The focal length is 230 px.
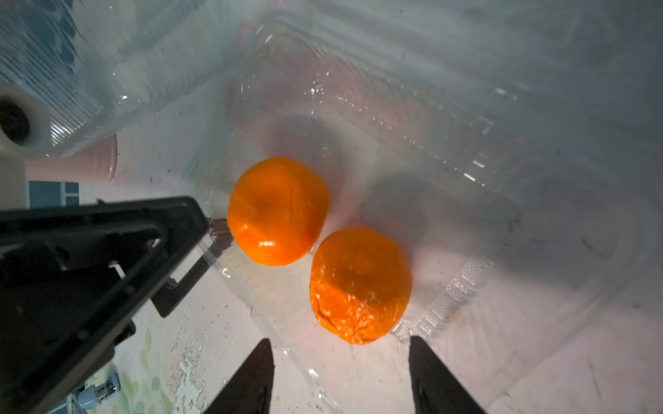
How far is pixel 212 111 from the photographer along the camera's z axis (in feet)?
0.734

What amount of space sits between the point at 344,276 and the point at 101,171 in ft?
1.263

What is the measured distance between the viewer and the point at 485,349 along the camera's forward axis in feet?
0.412

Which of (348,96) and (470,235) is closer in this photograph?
(470,235)

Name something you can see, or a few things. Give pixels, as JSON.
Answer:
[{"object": "open clear container", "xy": [412, 107]}]

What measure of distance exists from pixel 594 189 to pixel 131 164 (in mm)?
437

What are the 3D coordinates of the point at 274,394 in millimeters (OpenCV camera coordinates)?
(-53, 147, 204)

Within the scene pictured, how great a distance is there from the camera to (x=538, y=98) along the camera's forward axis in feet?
0.361

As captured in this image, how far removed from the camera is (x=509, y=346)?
0.120m

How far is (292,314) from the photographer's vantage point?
18.9cm

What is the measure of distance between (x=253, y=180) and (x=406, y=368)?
143 mm

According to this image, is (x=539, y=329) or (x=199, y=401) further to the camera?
(x=199, y=401)

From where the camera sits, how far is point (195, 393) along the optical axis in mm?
264

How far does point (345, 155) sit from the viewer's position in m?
0.160

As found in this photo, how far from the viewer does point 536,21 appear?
4.31 inches

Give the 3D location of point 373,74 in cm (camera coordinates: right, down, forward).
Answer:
(2.5, -8.2, 14.8)

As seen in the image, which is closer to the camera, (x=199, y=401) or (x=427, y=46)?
(x=427, y=46)

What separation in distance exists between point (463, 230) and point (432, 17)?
0.112 metres
